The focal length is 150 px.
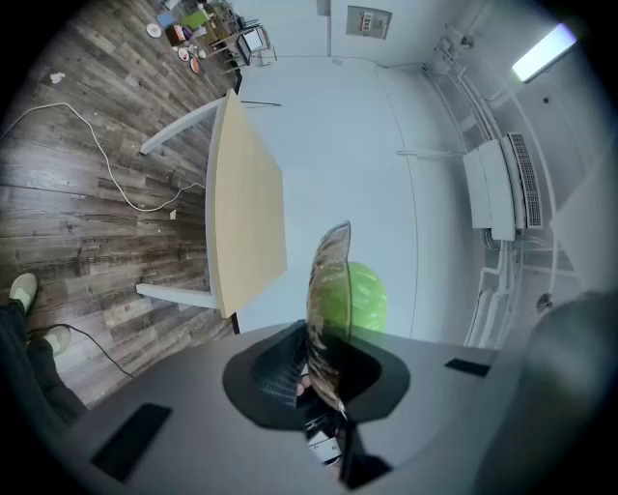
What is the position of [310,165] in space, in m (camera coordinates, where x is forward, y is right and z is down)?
(1.331, 0.003, -0.809)

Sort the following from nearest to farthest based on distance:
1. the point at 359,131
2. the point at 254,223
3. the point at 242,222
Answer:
the point at 242,222 → the point at 254,223 → the point at 359,131

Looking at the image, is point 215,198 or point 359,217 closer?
point 215,198

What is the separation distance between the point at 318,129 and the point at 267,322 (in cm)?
218.0

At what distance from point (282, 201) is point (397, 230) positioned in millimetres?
1150

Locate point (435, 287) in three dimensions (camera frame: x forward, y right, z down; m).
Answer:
(1.284, 1.385, 0.442)

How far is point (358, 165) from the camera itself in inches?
50.65

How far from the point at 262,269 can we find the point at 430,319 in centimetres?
188.1

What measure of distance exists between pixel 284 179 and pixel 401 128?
1.436 meters

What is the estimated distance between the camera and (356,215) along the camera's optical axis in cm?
132.8

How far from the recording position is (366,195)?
1.304 metres

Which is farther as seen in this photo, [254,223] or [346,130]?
[346,130]

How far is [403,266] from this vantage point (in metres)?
1.317

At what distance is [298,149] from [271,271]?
1.231 meters

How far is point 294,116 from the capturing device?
1.298 meters

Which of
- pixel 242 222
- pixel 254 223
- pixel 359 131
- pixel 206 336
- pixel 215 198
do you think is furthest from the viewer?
pixel 359 131

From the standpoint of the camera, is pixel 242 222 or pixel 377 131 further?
pixel 377 131

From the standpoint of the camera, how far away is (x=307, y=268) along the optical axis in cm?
141.1

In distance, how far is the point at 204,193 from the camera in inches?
45.38

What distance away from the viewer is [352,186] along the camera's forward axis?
1.309 m

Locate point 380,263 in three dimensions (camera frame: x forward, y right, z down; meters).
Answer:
(1.338, 0.691, 0.155)

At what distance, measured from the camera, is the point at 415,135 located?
3.883 feet

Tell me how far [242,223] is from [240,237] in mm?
66
